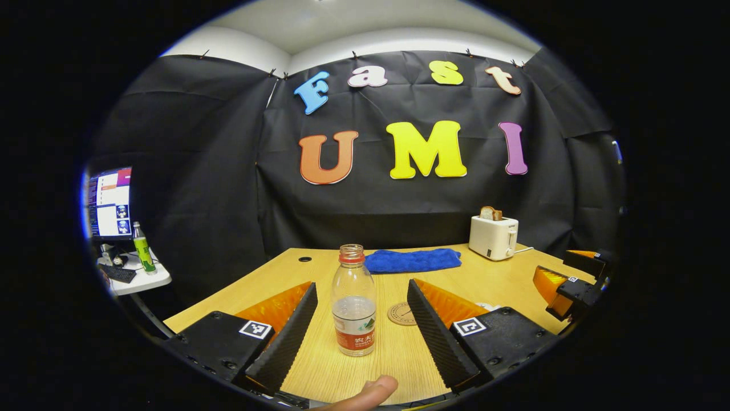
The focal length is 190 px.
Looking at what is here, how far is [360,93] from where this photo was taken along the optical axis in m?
0.740

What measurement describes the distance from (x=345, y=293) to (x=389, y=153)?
667 millimetres

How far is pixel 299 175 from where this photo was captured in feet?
2.550

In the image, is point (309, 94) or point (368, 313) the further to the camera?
point (309, 94)

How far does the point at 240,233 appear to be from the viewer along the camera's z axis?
667 mm

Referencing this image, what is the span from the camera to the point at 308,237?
0.797m

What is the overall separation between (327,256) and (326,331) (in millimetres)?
431

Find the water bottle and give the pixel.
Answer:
(353, 302)

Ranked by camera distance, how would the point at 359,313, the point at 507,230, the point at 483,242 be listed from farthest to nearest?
the point at 483,242
the point at 507,230
the point at 359,313

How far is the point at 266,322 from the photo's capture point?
7.6 cm

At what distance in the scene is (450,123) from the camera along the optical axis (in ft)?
2.159

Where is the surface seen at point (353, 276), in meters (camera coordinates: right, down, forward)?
(-0.011, 0.082, 0.178)

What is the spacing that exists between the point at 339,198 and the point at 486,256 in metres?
0.646

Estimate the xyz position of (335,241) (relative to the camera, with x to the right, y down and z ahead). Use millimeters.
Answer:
(-126, 171, 780)

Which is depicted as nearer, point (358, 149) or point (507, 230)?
point (507, 230)

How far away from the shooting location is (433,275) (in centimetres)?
47.1

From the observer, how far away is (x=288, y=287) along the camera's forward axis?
40.3cm

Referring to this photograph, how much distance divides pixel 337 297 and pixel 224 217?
71.4 cm
